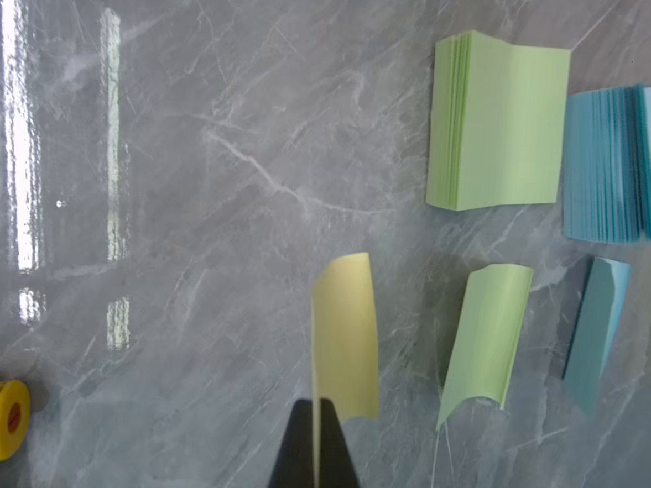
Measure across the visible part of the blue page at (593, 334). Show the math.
Real span ≈ 8.4 cm
Opposite edges: (575, 401), (614, 260)
Apparent span = √((614 − 575)² + (401 − 260)²) = 146 px
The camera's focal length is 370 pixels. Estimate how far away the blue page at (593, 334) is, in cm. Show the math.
Depth = focal length × real span ÷ apparent span = 370 × 8.4 ÷ 146 = 21.3 cm
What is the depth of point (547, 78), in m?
0.197
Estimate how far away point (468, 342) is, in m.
0.213
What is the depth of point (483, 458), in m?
0.230
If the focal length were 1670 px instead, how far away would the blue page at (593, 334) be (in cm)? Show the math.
Depth = focal length × real span ÷ apparent span = 1670 × 8.4 ÷ 146 = 96.1 cm
